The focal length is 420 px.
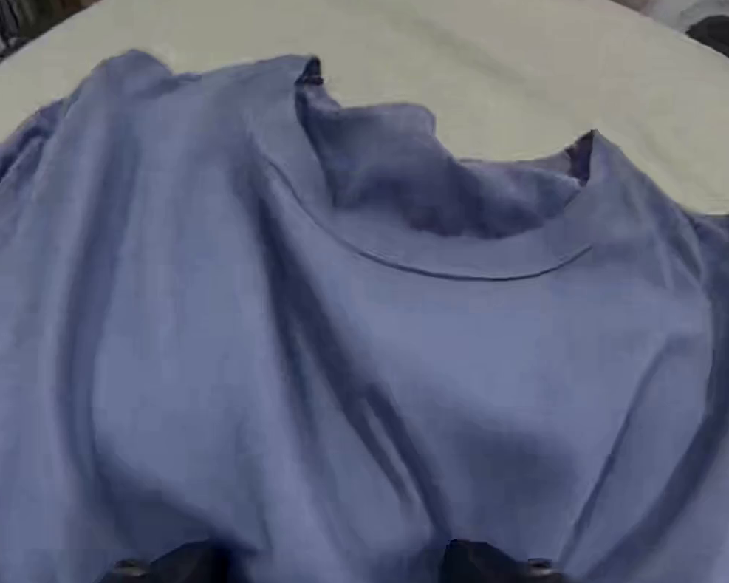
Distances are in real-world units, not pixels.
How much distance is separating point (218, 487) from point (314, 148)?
0.429 feet

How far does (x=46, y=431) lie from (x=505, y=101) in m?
0.284

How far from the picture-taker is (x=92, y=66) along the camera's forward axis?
0.275 metres

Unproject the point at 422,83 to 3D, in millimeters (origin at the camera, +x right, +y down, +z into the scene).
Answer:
(36, -125, 235)

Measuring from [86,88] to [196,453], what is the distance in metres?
0.209

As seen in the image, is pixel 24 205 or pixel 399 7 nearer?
pixel 24 205

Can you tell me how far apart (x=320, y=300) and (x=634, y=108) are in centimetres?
28.0

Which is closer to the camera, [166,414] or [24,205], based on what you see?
[166,414]

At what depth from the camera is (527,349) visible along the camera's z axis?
15.2cm

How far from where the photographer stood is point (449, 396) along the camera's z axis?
14.1 centimetres

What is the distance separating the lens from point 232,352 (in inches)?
5.53

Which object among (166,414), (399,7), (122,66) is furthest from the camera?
(399,7)

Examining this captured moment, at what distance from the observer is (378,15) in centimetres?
31.9

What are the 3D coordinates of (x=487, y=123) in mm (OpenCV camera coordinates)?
(66, -92, 212)

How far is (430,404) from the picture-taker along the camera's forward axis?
0.141m

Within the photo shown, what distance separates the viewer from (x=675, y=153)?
227 millimetres

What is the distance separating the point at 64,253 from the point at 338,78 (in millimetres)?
178

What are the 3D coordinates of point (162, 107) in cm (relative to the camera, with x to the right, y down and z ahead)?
(-9.8, -9.7, 18.6)

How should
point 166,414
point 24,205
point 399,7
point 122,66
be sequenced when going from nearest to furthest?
point 166,414 → point 24,205 → point 122,66 → point 399,7

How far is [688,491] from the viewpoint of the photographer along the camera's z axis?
132 millimetres

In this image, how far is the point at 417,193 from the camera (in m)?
0.158

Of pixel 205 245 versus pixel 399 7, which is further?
pixel 399 7

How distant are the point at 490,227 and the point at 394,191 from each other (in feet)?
0.128
